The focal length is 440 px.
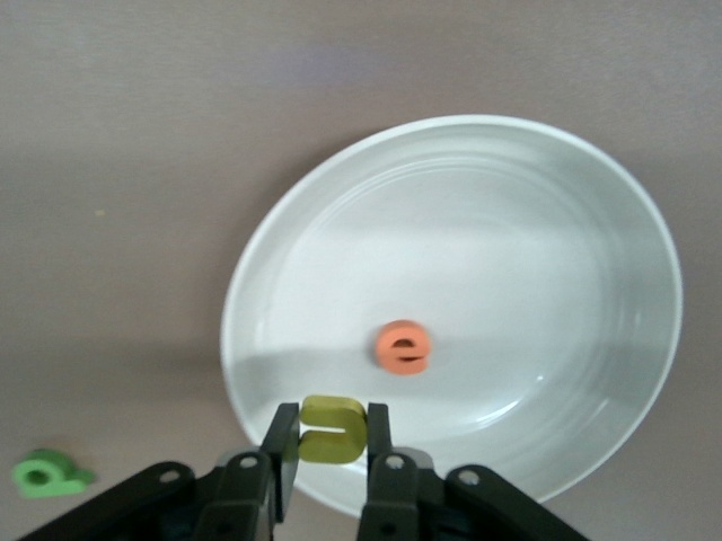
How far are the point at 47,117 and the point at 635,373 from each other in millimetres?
278

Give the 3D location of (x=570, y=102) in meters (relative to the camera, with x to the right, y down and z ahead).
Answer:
(0.086, -0.071, 0.181)

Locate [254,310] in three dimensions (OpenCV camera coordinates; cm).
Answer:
(-4.7, 1.6, 18.7)

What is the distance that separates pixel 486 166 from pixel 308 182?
2.90 inches

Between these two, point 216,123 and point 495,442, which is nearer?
point 216,123

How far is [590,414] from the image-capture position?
0.706ft

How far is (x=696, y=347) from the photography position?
0.223 m

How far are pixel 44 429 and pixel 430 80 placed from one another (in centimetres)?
25.1

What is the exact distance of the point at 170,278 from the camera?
0.648 feet

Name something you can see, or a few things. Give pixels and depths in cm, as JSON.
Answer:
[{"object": "beige plate", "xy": [588, 225], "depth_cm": 18.8}]

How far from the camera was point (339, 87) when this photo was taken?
0.174 metres

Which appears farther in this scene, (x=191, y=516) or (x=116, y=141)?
(x=116, y=141)

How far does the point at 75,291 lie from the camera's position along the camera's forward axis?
0.197 m

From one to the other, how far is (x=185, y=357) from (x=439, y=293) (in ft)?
0.413

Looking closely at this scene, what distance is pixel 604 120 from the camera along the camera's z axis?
0.184m

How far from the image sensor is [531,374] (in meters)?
0.218

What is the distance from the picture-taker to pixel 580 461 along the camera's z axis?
0.216 m

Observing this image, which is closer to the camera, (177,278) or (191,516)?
(191,516)
